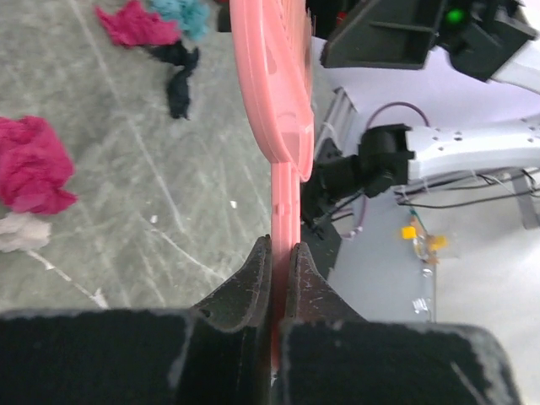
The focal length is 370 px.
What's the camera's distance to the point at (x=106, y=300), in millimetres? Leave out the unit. 286
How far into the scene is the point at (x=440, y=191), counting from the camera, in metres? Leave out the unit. 0.829
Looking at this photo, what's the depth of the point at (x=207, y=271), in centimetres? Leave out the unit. 36.7
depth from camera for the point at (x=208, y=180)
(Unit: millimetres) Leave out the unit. 402
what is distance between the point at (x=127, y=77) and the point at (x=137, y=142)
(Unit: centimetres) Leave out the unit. 6.6
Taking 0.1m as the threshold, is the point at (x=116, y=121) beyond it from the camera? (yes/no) yes
